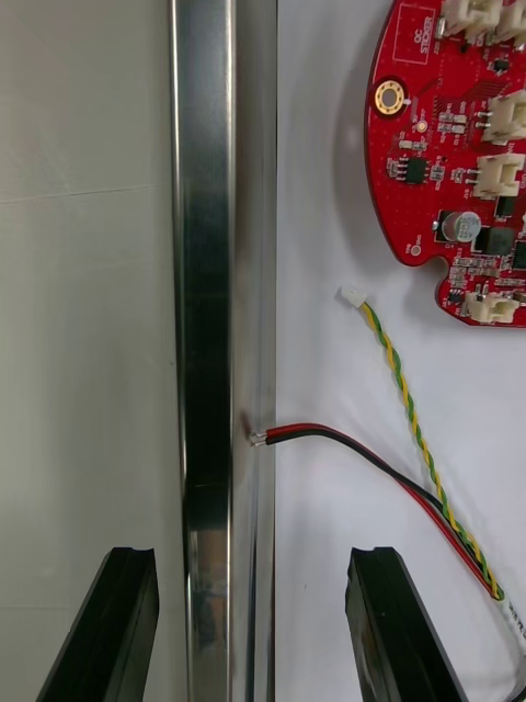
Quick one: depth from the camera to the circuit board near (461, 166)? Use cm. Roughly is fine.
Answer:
roughly 9 centimeters
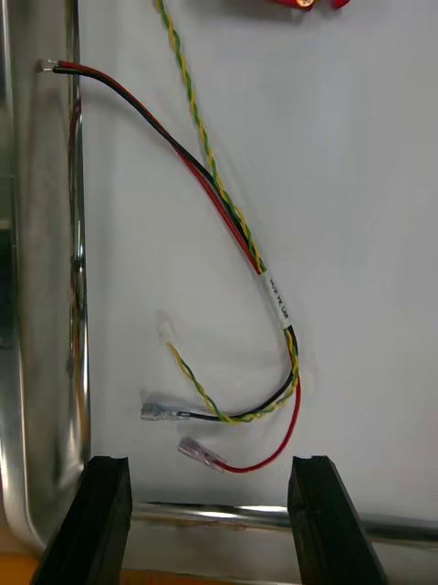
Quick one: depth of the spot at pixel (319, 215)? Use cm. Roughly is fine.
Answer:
roughly 14 centimeters
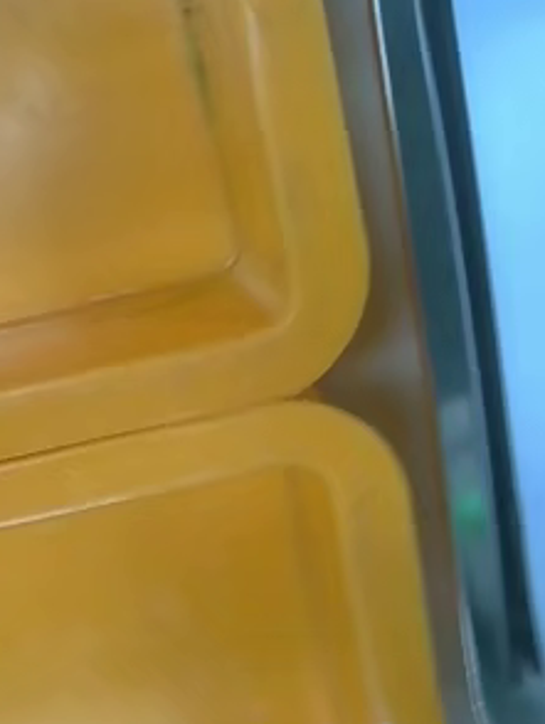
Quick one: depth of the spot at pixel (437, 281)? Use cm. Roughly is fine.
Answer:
roughly 24 centimeters
